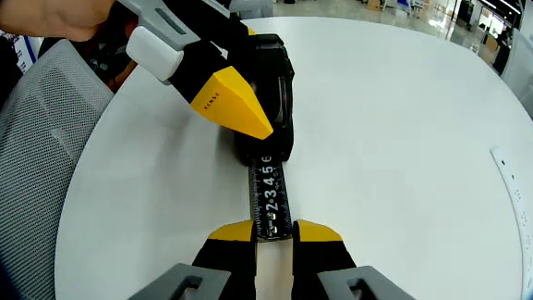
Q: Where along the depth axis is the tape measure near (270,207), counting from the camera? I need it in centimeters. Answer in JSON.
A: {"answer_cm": 11.5}
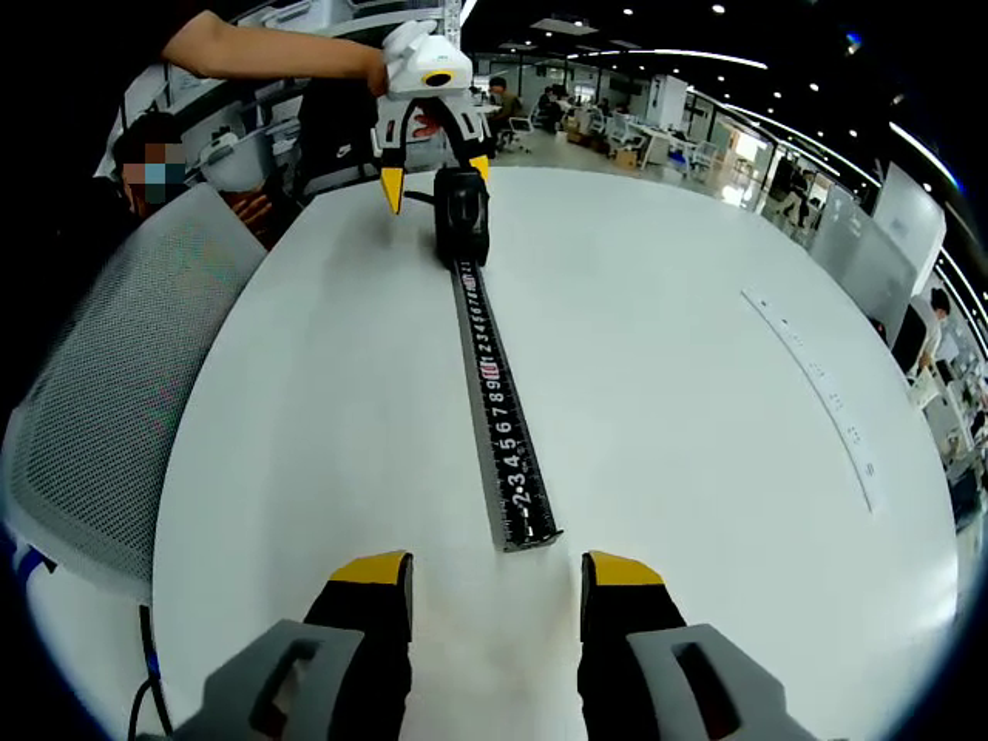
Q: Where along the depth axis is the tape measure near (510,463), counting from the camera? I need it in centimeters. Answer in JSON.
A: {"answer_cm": 15.0}
